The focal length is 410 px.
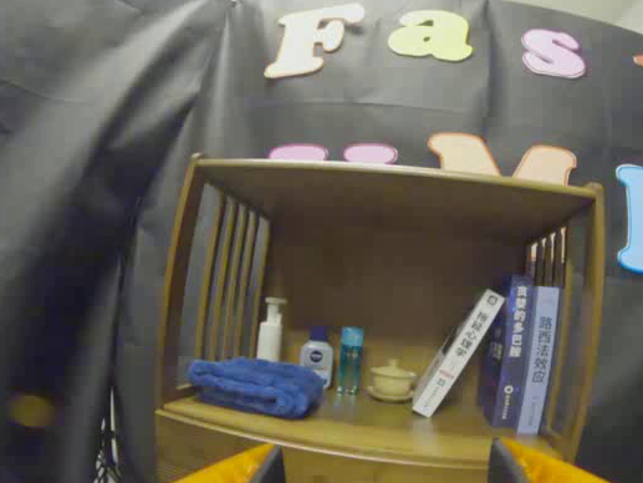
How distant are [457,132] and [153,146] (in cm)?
75.4

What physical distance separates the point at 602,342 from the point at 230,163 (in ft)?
2.710

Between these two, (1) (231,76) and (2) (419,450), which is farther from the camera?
(1) (231,76)

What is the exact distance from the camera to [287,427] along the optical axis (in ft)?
1.552

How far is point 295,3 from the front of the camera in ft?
3.805

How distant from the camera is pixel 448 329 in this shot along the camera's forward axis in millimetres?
747

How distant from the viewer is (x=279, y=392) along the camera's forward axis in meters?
0.505

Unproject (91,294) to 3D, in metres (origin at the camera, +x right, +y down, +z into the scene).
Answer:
(-0.545, 0.118, 0.838)

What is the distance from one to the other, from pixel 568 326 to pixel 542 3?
4.743 ft

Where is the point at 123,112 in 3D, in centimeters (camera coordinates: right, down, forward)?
(-49.0, -36.7, 86.2)

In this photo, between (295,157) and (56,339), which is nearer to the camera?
(56,339)

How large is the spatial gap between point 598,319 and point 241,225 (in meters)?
0.595

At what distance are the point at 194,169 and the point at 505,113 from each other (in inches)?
29.59

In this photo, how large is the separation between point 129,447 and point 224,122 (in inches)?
38.97

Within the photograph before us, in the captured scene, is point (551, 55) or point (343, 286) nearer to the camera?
point (343, 286)

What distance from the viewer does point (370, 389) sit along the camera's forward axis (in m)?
0.667

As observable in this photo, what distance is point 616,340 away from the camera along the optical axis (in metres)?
0.689

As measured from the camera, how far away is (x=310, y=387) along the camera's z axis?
552mm

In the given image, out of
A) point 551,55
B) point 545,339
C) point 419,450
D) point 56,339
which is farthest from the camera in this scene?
point 551,55

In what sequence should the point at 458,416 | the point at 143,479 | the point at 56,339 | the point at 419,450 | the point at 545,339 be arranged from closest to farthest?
the point at 419,450 → the point at 545,339 → the point at 458,416 → the point at 56,339 → the point at 143,479

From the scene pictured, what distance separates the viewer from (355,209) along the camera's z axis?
691 millimetres

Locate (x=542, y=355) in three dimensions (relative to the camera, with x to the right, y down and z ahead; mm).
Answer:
(307, 178, 487)

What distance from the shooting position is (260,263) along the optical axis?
83.7 cm
